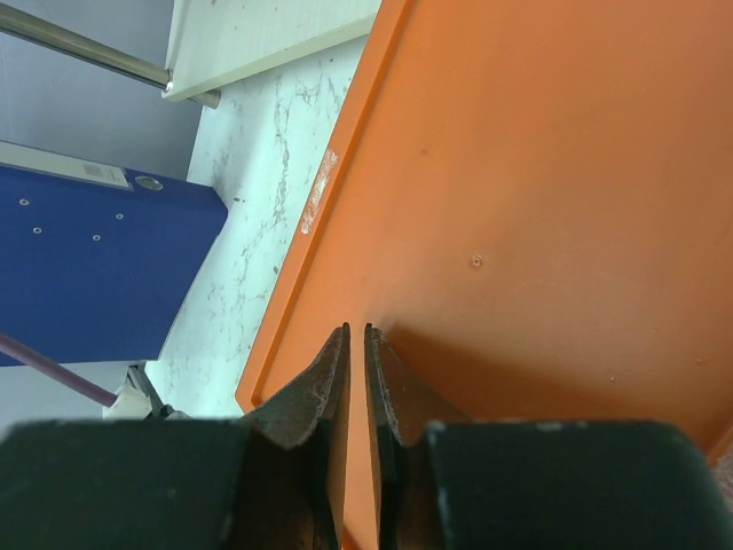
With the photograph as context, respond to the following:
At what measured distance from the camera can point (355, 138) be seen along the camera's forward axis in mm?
164

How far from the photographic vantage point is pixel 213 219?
54.5 centimetres

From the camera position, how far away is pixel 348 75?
1.331ft

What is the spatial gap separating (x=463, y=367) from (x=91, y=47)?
22.03 inches

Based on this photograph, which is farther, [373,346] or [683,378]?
[373,346]

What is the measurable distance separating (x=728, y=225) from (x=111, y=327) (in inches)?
25.45

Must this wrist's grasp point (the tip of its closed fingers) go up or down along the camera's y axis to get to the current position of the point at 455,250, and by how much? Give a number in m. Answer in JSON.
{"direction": "up", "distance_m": 0.028}

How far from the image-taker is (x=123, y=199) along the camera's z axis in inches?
18.53

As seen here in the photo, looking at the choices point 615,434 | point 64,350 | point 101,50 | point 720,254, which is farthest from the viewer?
point 64,350

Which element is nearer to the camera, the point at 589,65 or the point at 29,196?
the point at 589,65

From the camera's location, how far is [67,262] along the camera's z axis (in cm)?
48.5

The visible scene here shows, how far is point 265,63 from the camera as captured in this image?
15.81 inches

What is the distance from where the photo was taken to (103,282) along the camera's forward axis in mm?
528

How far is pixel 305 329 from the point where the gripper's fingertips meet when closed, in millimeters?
38

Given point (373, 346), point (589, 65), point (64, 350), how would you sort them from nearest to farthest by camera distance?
1. point (589, 65)
2. point (373, 346)
3. point (64, 350)

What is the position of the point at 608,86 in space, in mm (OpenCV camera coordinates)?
(57, -44, 104)

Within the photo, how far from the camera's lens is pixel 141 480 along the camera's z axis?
33 millimetres

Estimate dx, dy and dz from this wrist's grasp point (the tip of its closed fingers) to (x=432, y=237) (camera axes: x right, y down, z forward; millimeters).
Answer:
(23, -33, -11)

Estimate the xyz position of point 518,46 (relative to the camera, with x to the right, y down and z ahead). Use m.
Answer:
(0.042, -0.063, 0.122)

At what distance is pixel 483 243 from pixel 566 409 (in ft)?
0.155

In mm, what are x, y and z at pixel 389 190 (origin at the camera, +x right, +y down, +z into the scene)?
(9, -29, 153)

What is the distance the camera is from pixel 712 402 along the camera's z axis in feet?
0.278

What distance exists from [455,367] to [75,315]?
1.842 ft

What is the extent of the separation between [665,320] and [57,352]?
2.178 feet

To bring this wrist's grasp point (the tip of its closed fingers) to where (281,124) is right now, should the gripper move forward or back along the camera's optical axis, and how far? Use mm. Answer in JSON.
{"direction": "forward", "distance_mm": 331}

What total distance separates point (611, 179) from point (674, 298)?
0.029 metres

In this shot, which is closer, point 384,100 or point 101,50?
point 384,100
